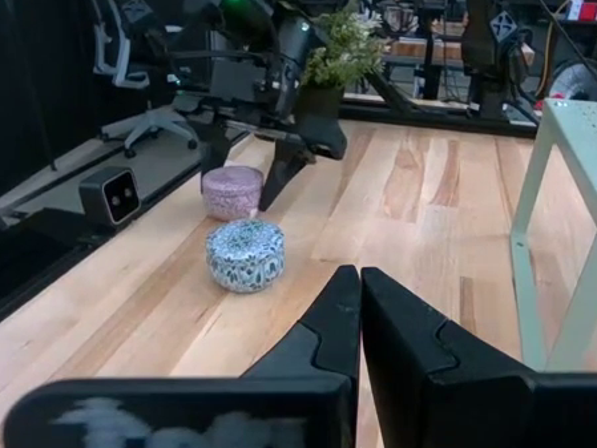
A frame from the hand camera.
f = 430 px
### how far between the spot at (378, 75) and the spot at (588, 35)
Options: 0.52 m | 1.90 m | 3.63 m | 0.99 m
3.63 m

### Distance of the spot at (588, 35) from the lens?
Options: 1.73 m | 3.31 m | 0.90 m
3.31 m

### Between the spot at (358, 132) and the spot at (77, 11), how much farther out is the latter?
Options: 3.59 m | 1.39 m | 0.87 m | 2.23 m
2.23 m

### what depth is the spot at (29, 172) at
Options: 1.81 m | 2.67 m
2.67 m

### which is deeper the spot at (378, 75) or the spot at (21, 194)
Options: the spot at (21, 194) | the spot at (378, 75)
the spot at (21, 194)

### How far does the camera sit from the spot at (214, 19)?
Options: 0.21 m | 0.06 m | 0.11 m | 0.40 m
0.40 m

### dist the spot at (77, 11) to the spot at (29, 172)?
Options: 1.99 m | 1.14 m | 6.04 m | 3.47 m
1.14 m

